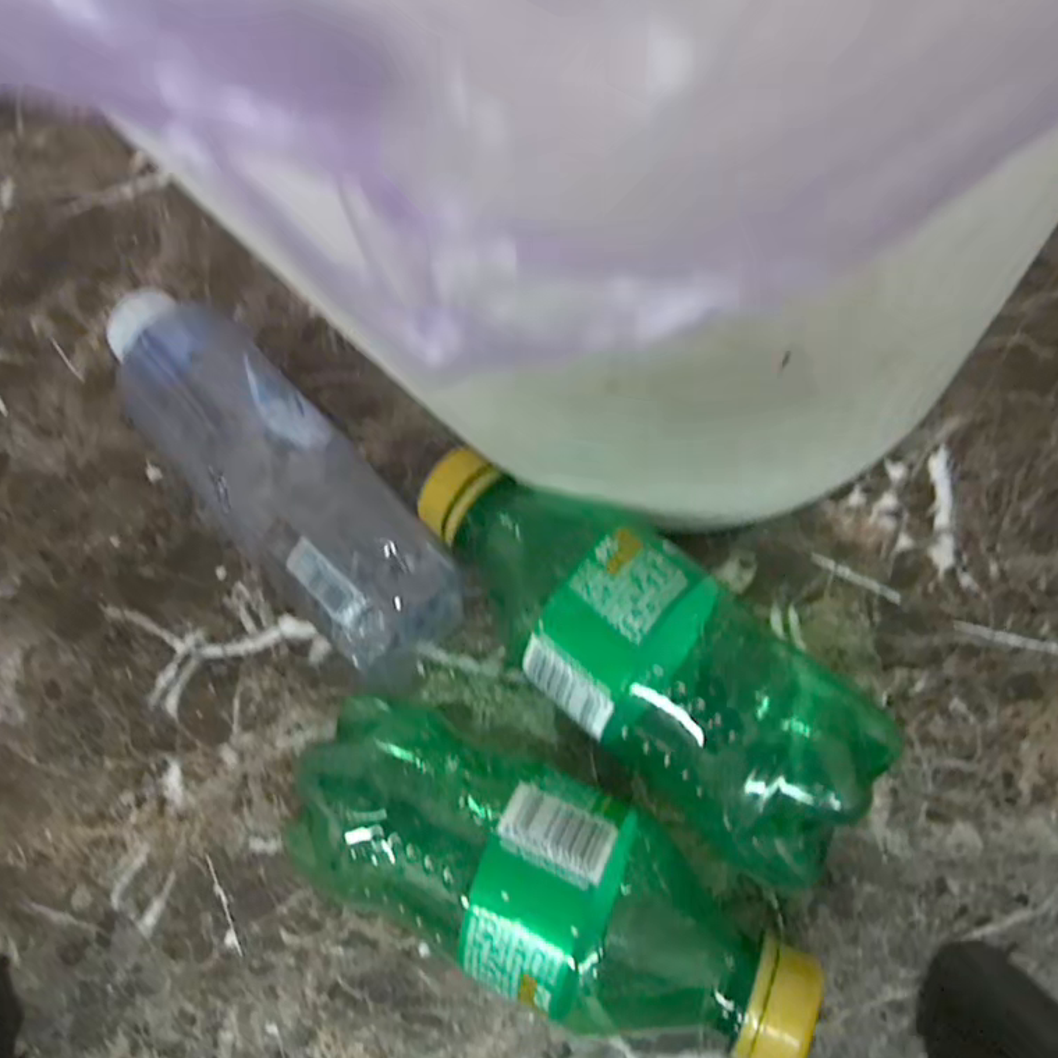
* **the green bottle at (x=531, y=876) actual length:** 157 millimetres
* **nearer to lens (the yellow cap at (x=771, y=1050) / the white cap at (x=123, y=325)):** the yellow cap
